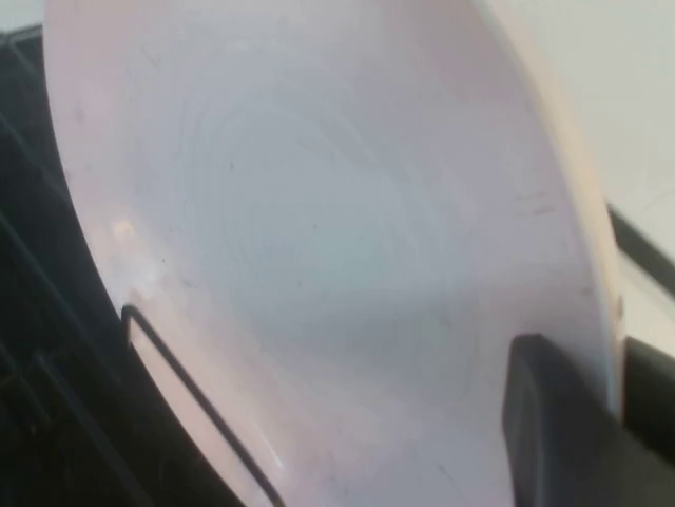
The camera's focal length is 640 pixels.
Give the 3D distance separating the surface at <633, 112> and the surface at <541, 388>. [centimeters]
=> 25.1
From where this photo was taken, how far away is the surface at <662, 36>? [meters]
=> 0.307
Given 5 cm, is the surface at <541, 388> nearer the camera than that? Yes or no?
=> no
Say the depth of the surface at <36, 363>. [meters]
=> 0.293
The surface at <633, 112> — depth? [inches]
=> 11.9
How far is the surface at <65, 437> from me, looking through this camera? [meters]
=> 0.277
